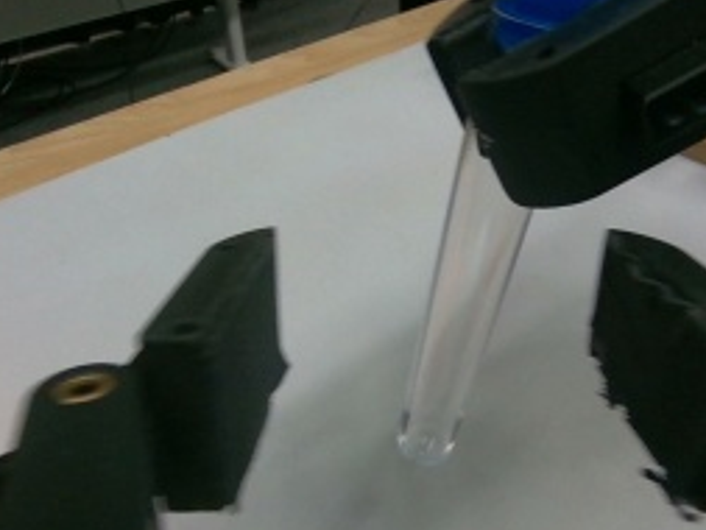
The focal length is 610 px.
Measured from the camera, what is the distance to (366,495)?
21.8 centimetres

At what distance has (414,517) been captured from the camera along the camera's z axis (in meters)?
0.212

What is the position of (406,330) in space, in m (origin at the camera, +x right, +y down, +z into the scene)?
(0.024, 0.030, 0.275)

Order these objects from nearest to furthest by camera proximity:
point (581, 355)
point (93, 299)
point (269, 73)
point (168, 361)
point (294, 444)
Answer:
point (168, 361) → point (294, 444) → point (581, 355) → point (93, 299) → point (269, 73)

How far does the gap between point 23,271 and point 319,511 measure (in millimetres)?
201

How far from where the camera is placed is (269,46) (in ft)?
6.734

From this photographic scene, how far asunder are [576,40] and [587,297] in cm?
23.2

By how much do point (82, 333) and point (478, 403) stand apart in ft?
0.588

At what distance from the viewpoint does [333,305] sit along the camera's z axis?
11.35 inches

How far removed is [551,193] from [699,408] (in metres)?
0.035

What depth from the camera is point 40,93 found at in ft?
5.925

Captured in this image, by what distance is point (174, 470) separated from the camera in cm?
7.9

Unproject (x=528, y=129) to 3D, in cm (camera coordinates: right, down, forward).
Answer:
(2.4, -1.8, 8.0)

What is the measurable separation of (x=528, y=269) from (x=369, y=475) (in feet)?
0.445

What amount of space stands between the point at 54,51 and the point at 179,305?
2.234 metres

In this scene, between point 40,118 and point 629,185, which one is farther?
point 40,118

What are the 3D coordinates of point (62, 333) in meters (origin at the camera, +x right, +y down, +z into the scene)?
(-0.131, 0.031, 0.282)

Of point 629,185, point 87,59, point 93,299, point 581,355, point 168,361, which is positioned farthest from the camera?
point 87,59

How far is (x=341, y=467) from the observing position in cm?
22.7

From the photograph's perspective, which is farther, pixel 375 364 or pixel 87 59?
pixel 87 59

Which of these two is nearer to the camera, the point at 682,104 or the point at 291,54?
the point at 682,104

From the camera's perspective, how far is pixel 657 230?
0.320 metres

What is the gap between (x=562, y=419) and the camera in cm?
23.8
